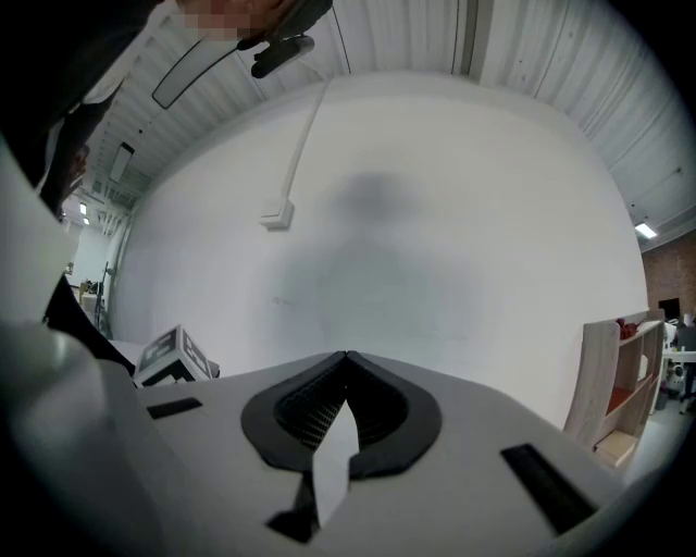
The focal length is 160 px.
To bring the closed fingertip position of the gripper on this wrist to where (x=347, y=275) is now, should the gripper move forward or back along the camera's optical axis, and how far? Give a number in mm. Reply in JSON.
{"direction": "forward", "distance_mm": 300}

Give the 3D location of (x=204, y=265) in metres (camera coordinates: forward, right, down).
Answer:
(0.549, -0.586, -0.030)

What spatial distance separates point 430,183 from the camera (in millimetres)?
410

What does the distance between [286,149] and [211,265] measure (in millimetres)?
570

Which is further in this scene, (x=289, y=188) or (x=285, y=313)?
(x=289, y=188)

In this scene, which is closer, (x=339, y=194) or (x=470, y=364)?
(x=470, y=364)

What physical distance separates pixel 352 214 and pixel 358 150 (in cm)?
26.7

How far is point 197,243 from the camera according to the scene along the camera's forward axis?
59.9 centimetres

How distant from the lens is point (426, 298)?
1.163 feet

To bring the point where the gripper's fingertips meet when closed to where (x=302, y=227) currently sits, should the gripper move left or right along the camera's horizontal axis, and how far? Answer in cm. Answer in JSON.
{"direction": "left", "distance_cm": 12.6}

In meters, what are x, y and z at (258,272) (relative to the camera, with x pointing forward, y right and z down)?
(0.472, -0.277, -0.003)

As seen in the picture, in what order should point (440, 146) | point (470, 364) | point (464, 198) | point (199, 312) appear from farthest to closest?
1. point (199, 312)
2. point (440, 146)
3. point (464, 198)
4. point (470, 364)

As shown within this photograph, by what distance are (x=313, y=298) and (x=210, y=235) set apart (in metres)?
0.579

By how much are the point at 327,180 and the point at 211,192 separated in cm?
68.6

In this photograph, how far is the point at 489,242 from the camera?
0.343 m

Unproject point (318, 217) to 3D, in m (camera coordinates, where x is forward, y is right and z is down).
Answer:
(0.463, -0.087, -0.165)

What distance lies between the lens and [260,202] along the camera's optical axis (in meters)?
0.537

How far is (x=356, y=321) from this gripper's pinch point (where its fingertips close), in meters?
0.280

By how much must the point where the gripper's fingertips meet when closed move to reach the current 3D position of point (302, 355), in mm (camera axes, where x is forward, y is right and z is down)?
(282, -109, 157)

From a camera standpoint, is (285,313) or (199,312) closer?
(285,313)

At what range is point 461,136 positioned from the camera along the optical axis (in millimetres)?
423

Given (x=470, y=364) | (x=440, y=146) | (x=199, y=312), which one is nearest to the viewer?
(x=470, y=364)

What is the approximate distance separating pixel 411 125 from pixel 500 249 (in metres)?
0.539

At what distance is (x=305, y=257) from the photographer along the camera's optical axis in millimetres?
444

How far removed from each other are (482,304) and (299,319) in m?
0.453

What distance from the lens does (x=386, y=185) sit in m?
0.437

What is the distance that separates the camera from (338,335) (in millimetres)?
380
